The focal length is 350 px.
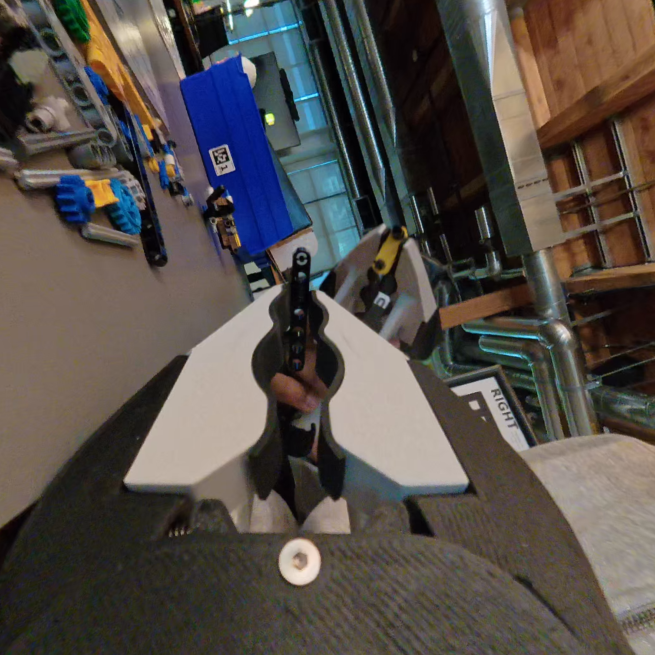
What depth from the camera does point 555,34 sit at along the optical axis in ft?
9.550

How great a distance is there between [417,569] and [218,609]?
0.028 m

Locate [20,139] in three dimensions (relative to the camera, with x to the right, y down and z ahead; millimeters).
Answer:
(-74, -45, 78)

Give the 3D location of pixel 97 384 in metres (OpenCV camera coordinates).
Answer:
(-0.063, 0.015, 0.091)

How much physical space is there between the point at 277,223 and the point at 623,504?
0.482 m

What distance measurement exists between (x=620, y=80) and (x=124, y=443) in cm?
316.6

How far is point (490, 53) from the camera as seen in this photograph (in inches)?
99.12

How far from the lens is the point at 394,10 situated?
14.094 ft

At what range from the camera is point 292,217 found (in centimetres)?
57.5

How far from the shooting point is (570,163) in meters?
3.145

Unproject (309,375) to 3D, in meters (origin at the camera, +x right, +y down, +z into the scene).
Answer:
(-0.014, 0.030, 0.225)

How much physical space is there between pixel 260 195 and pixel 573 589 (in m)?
0.548

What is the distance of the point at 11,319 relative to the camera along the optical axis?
6.8 centimetres

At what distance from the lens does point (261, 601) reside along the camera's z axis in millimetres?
46

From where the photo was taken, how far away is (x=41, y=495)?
0.064 meters

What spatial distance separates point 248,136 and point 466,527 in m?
0.579

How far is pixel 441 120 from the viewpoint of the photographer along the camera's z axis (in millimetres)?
4184

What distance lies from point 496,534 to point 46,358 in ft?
0.316
